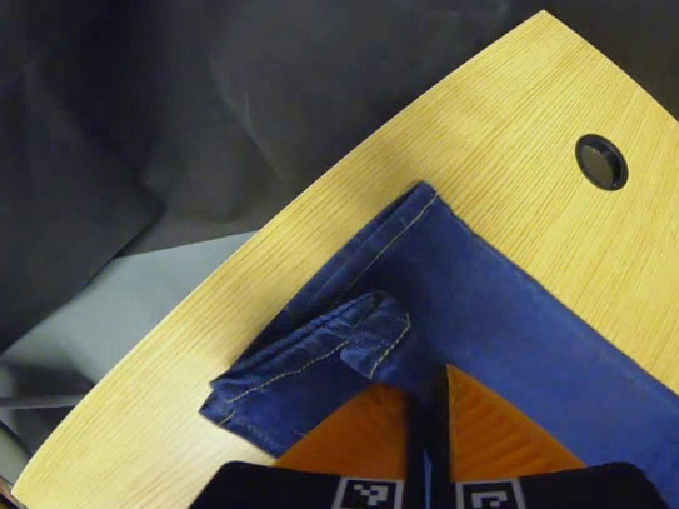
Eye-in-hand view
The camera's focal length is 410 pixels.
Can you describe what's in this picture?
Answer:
A gripper with orange fingers is over a piece of blue denim clothing lying on a light wooden tabletop, with dark fabric beyond the table's edge.
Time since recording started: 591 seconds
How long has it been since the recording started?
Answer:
591 seconds
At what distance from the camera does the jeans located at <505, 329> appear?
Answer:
It's roughly 24.6 centimetres from the lens.
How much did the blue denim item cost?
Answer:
The photo can't tell that.
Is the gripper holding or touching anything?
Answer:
Its orange fingers appear to be touching the blue denim, though a firm grip can't be confirmed.
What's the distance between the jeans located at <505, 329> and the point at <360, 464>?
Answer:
Roughly 18.9 centimetres in a straight line.
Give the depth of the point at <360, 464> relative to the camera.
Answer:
9.0 centimetres, roughly.
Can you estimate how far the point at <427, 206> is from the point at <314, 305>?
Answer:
Approximately 10.5 centimetres.
